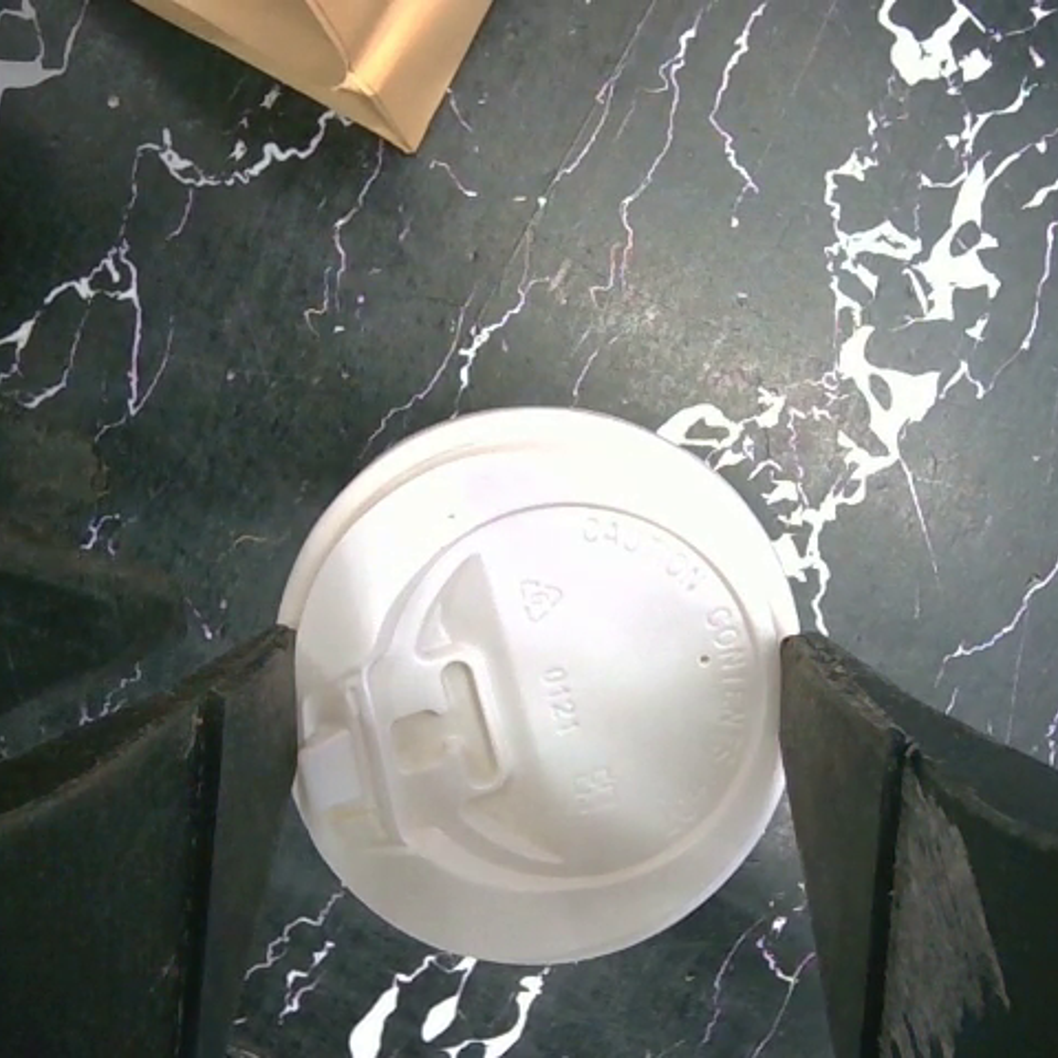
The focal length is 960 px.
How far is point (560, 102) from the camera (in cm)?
23.2
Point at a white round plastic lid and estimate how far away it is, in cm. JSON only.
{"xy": [538, 607], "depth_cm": 13.9}
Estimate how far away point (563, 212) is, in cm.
23.5
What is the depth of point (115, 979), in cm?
8.4
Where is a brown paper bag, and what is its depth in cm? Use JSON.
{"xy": [364, 54], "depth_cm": 17.3}
